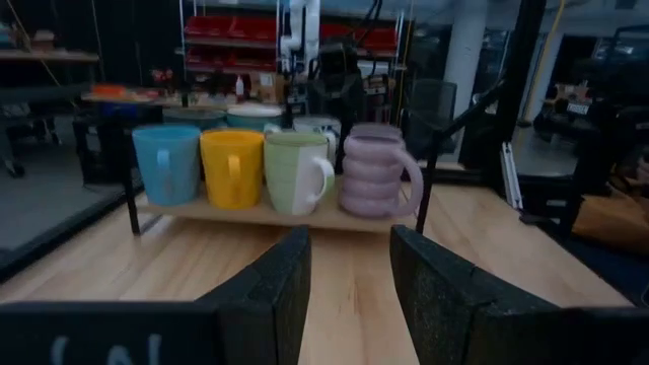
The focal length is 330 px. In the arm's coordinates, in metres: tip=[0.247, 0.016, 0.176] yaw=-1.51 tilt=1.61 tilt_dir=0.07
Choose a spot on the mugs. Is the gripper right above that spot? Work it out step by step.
Mugs: at (294, 173)
Spot straight below the gripper: below the image
Offset right in the image ≈ -0.049 m
Offset up in the image ≈ 0.302 m
Image right, in the arm's axes = (cos(yaw), sin(yaw)) = (cos(-1.51), sin(-1.51)) = (0.061, -0.998)
Image up, in the arm's axes = (-sin(yaw), cos(yaw)) = (0.998, 0.061)
Move = offset right * image right + offset up * image up = -0.049 * (0.061, -0.998) + 0.302 * (0.998, 0.061) = (0.298, 0.067) m
Target = tip + move = (0.247, 0.016) + (0.298, 0.067) = (0.545, 0.083) m
Length of the move = sqrt(0.298^2 + 0.067^2) = 0.305 m
Lined up (within 0.02 m)? 0.305 >= 0.02, so no
